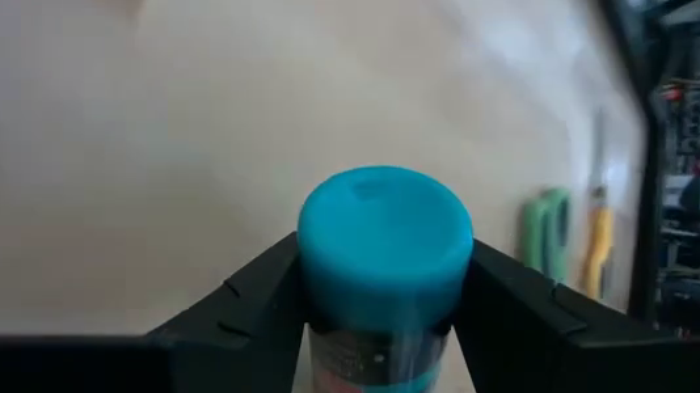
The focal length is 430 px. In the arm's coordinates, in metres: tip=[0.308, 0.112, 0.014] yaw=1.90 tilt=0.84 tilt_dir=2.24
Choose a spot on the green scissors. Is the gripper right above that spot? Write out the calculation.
Green scissors: pixel (549, 208)
Where the gripper would land: (309, 230)
Gap right in the picture ~ 0.190 m
Gap up in the picture ~ -0.018 m, after correcting for the viewing angle (in raw pixels, the point is above the landing spot)
Picture right, in the arm's axes = (cos(yaw), sin(yaw)) = (cos(1.90), sin(1.90)) = (-0.323, 0.946)
Picture up, in the arm's axes = (-sin(yaw), cos(yaw)) = (-0.946, -0.323)
Move = gap right * picture right + gap up * picture up = 0.190 * (-0.323, 0.946) + (-0.018) * (-0.946, -0.323) = (-0.044, 0.186) m
Goal = tip + move = (0.308, 0.112) + (-0.044, 0.186) = (0.264, 0.298) m
Length of the move = sqrt((-0.044)**2 + 0.186**2) = 0.191 m
Lined up (within 0.02 m)? 0.191 >= 0.02, so no
